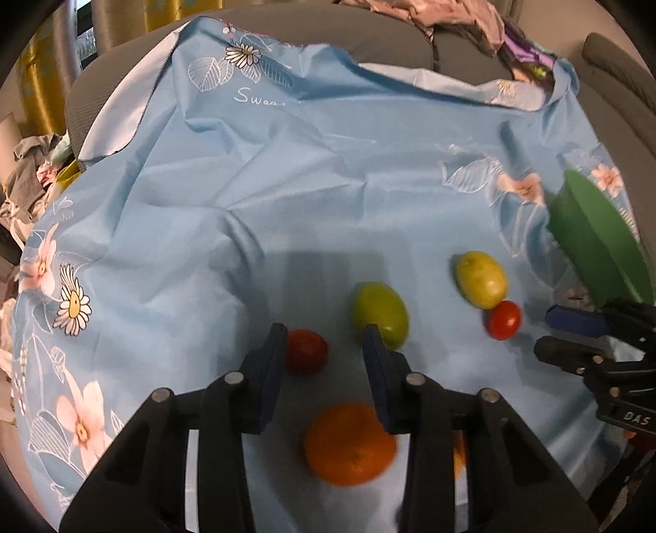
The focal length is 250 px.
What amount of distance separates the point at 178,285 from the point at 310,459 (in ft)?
0.384

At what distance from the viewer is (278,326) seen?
4.47 inches

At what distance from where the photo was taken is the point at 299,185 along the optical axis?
6.98 inches

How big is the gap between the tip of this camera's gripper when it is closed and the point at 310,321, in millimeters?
28

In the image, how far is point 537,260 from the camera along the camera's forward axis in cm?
17.8

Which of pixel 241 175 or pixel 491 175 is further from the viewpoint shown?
pixel 491 175

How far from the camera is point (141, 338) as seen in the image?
13.1 centimetres

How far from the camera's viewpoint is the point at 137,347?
0.424 ft

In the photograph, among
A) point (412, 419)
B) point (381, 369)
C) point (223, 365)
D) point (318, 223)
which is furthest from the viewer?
point (318, 223)

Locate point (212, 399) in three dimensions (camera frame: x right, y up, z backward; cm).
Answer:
(-3.6, -4.1, -6.4)

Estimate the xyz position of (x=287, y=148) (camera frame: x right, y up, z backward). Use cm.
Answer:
(-3.8, 11.0, -21.0)

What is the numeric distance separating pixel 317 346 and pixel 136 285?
0.127m

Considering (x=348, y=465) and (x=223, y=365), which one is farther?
(x=223, y=365)

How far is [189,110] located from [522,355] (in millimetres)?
460

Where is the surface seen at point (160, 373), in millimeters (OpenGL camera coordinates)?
(-108, -67, -124)

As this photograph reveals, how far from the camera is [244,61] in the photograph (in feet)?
0.930

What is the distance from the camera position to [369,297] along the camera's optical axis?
0.461 ft

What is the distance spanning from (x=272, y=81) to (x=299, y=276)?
35.2cm

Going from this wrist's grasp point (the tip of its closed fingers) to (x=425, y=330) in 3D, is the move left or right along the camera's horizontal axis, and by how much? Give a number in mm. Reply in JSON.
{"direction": "right", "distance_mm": 65}

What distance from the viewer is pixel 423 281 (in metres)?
0.177

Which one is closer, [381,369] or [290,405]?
[381,369]

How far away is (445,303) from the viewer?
16.8 cm

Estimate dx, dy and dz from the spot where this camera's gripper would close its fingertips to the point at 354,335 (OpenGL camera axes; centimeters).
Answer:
(1.6, -0.8, -2.3)

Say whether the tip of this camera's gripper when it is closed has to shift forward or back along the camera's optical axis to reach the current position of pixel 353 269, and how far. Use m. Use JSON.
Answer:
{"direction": "forward", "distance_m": 0.048}

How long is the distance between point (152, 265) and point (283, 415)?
13.3 centimetres

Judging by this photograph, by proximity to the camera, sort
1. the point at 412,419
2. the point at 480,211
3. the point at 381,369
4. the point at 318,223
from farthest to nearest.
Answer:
the point at 480,211, the point at 318,223, the point at 381,369, the point at 412,419

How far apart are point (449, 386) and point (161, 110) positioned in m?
0.484
